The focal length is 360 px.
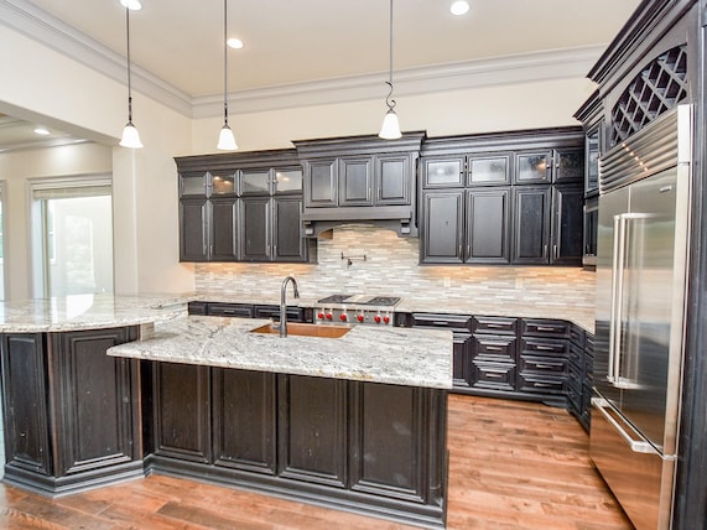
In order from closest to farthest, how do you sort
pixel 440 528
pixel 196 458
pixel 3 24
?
pixel 440 528 < pixel 196 458 < pixel 3 24

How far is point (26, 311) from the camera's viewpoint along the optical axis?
2.33 metres

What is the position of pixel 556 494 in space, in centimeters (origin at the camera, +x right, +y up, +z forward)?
(122, -139, 220)

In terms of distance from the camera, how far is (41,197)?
509cm

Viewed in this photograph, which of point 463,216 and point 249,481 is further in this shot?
point 463,216

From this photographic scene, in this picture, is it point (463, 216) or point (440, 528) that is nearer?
point (440, 528)

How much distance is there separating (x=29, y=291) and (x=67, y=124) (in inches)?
123

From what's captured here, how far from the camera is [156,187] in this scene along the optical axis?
4.28 metres

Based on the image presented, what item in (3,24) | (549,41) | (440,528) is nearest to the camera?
(440,528)

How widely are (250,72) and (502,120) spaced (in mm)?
2847

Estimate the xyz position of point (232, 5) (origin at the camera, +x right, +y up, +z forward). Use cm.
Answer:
(-99, 211, 294)

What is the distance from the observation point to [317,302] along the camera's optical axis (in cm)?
396

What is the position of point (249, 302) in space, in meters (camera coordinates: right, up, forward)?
(-1.22, -0.44, 4.25)

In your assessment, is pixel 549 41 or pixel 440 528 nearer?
pixel 440 528

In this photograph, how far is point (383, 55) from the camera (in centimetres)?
374

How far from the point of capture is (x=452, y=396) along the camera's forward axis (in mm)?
3697

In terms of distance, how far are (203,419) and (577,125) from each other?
157 inches

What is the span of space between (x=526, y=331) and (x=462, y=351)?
633 mm

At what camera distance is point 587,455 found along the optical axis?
2643 millimetres

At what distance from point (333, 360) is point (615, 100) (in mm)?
2296

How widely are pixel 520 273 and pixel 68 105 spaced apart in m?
4.70

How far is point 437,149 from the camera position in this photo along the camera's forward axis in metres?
3.82

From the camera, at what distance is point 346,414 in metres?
2.05
